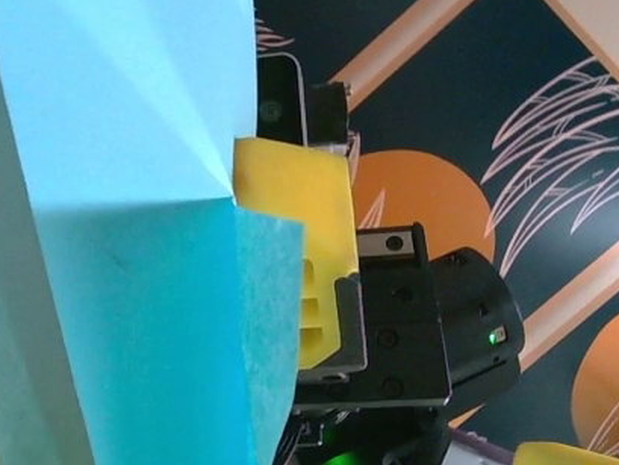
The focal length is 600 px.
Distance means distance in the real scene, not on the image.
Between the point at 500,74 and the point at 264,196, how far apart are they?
59.7cm

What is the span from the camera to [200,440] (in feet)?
0.30

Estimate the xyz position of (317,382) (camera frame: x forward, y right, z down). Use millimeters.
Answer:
(178, 2, 45)

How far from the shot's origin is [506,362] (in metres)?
0.28

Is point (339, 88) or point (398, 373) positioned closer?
point (398, 373)

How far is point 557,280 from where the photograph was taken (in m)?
0.67

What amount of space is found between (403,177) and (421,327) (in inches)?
19.28

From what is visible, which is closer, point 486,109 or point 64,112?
point 64,112

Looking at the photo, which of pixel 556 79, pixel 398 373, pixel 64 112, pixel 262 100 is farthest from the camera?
pixel 556 79

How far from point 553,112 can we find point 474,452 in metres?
0.44

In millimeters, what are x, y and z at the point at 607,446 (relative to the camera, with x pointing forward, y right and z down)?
(669, 319, 230)

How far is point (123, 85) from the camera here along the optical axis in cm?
10.1

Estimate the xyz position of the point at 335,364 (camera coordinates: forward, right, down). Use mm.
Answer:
(162, 7, 35)

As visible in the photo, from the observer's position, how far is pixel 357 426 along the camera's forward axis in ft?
0.94

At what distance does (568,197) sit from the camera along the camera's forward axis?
0.67 m

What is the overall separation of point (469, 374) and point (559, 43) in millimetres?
505

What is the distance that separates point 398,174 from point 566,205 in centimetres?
17.8

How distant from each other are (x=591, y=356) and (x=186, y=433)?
0.67 meters

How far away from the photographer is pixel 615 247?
0.66m

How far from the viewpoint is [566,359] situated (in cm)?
66.8

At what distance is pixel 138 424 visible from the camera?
0.09 m

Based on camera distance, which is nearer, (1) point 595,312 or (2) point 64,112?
(2) point 64,112

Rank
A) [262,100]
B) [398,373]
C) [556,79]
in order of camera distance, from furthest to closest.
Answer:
[556,79] → [262,100] → [398,373]
